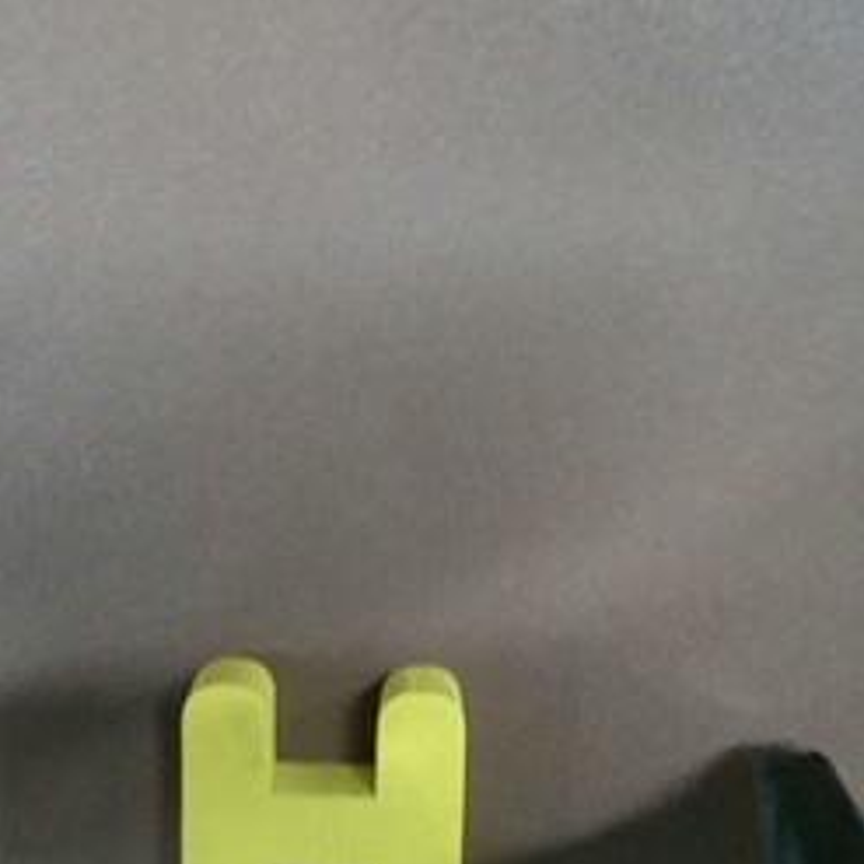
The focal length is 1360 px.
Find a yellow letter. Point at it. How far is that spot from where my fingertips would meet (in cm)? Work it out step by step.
Where the fingertips would meet: pixel (363, 774), depth ≈ 16.4 cm
Yellow letter: pixel (260, 816), depth ≈ 13.9 cm
Forward = object depth - fingertip depth = 13.9 - 16.4 = -2.5 cm
Right of the fingertips ≈ -0.9 cm
Down from the fingertips ≈ -0.5 cm
Distance = √(forward² + right² + down²) = √((-2.5)² + (-0.9)² + (-0.5)²) = 2.7 cm
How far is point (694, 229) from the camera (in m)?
0.14
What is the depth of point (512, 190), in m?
0.14
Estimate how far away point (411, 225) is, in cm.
14.1
